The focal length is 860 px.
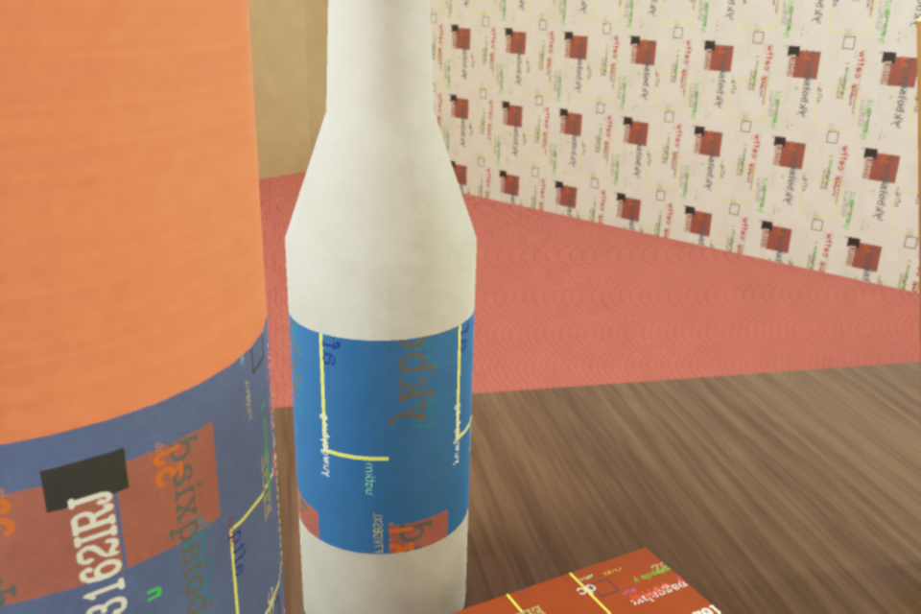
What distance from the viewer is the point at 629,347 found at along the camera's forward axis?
2186mm

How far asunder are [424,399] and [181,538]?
0.132 meters

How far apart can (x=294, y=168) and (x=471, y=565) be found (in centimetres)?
387.6

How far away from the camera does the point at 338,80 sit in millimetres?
244

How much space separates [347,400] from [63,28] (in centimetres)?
16.9

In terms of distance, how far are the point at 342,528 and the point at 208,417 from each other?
152 millimetres

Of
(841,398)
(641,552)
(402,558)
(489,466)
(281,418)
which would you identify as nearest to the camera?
(402,558)

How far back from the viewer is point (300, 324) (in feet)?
0.859

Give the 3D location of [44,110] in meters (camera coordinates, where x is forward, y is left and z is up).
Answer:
(0.104, 0.050, 0.024)

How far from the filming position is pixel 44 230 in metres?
0.108

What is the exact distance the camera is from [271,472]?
162 millimetres

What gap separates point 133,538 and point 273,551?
4.2 centimetres

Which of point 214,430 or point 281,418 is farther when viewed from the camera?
point 281,418

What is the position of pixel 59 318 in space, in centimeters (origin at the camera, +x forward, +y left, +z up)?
(11.2, 5.2, -0.1)

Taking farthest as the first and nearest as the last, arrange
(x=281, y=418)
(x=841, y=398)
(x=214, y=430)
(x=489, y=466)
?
(x=841, y=398)
(x=281, y=418)
(x=489, y=466)
(x=214, y=430)

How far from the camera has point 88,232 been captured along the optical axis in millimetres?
112

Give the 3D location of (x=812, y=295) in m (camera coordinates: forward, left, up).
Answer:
(2.601, -1.065, 0.036)

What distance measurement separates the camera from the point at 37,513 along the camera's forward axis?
11.9 centimetres

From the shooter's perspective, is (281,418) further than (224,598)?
Yes

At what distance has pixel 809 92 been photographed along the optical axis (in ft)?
8.875

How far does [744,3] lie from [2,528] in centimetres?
299.8

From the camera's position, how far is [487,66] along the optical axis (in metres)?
3.501
